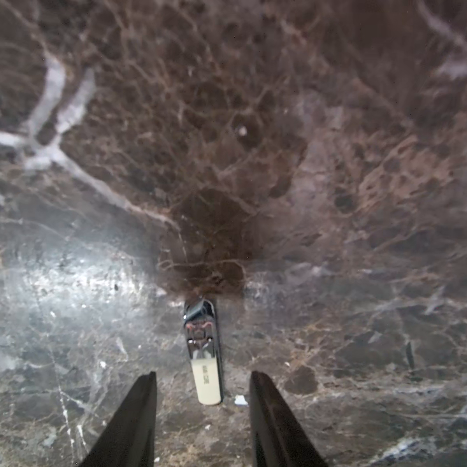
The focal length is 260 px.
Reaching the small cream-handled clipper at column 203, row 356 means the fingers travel 0.1 cm right, 0.4 cm up and 1.0 cm forward.
